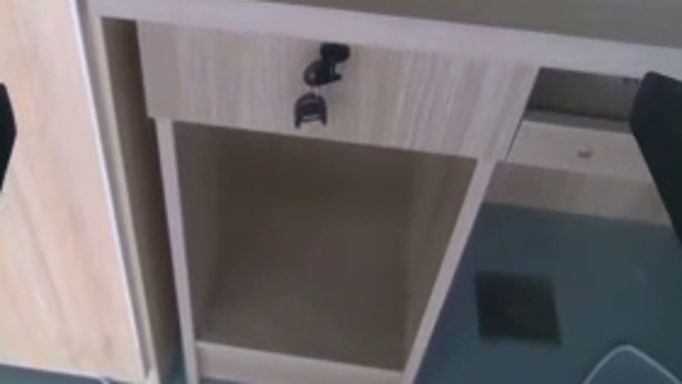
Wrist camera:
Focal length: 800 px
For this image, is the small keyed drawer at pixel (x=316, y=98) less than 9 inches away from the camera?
Nope
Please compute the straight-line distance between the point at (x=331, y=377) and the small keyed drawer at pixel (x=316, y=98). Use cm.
51.5 centimeters
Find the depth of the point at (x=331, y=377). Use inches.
38.8 inches
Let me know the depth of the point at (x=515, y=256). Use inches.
46.6 inches
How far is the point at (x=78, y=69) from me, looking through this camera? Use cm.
55.5 centimeters
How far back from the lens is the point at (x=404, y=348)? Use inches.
37.9 inches
